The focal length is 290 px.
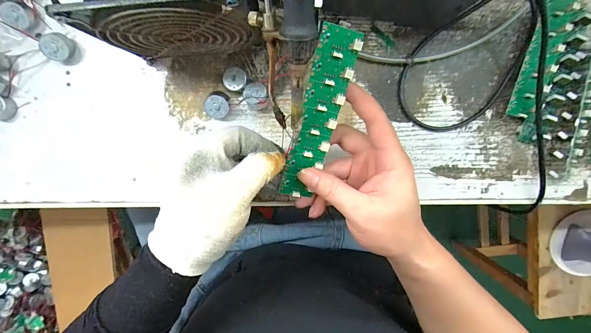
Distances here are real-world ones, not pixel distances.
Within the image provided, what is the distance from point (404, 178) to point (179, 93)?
0.759ft

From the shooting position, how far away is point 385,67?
0.964 feet

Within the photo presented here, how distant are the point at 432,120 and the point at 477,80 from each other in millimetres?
61

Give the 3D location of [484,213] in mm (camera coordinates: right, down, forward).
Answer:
(600, 149, 909)

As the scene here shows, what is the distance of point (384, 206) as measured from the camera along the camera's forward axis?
0.221 m

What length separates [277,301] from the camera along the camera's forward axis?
0.342m

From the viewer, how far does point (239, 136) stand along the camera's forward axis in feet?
0.737

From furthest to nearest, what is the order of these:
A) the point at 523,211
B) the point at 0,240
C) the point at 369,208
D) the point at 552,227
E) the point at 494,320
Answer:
the point at 552,227
the point at 0,240
the point at 523,211
the point at 494,320
the point at 369,208

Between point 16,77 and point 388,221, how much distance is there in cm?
37.9

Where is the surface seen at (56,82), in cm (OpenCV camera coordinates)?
(-24.1, -8.5, 28.9)

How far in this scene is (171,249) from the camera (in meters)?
0.205

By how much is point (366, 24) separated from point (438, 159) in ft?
0.522

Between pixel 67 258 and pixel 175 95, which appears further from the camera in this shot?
pixel 67 258

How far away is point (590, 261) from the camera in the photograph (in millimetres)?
591

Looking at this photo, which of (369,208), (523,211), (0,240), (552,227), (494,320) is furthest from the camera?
(552,227)

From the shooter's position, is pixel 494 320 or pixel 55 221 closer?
pixel 494 320

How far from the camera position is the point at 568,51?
28.4 cm

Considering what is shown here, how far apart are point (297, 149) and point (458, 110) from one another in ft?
0.604

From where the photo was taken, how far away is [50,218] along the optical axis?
47.4 centimetres

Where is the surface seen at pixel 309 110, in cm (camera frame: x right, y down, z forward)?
(1.1, -4.4, 22.5)

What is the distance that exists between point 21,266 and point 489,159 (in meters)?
0.758

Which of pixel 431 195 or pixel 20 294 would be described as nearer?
pixel 431 195

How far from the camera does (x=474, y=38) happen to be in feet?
0.949
